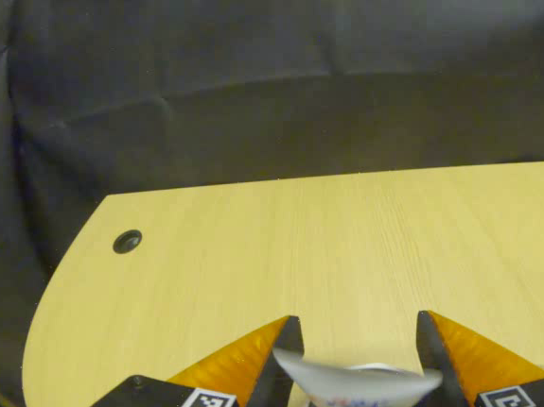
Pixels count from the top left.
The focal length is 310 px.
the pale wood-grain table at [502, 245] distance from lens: 0.32 m
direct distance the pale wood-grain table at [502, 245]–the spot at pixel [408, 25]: 0.43 m
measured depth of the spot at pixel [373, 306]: 0.30 m
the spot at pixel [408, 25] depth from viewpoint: 0.38 m
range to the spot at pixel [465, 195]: 0.43 m
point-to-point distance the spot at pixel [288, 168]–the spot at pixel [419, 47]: 0.35 m
